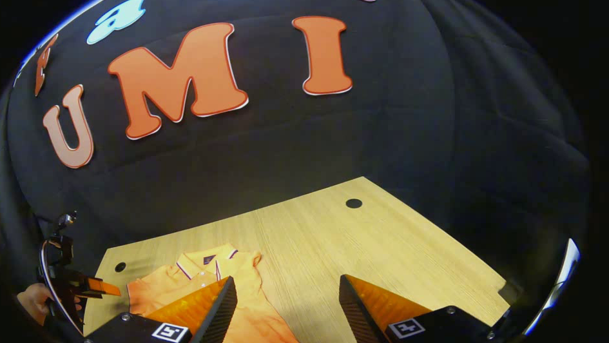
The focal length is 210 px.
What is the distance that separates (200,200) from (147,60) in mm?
534

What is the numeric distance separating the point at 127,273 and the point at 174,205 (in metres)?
0.321

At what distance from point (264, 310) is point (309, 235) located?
0.888 feet

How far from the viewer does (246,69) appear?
47.9 centimetres

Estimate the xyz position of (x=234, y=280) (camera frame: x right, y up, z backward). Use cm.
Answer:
(-16.0, -29.0, -40.5)

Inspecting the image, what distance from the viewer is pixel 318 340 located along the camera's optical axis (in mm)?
240

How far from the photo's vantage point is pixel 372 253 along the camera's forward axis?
43.7cm

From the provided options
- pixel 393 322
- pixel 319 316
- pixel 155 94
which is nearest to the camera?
pixel 393 322

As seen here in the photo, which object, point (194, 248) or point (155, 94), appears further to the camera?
point (194, 248)

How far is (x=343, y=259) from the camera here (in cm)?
43.7

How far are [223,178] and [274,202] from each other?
20.9 centimetres

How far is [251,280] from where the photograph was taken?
1.308ft

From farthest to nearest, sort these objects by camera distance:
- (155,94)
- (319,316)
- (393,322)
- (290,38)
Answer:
(290,38), (155,94), (319,316), (393,322)

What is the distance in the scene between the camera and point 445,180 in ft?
2.481

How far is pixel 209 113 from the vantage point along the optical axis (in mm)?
500

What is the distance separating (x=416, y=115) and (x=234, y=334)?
3.055 ft

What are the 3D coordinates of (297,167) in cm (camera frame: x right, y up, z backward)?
(-2.3, 1.6, -68.8)

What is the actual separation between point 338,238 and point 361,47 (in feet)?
2.205

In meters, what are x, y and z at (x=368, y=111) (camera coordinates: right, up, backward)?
(0.228, 0.239, -0.677)

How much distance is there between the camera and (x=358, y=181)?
80.3 cm

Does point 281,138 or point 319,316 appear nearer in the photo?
point 319,316

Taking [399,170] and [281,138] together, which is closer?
[281,138]

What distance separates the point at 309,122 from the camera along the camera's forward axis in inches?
24.51
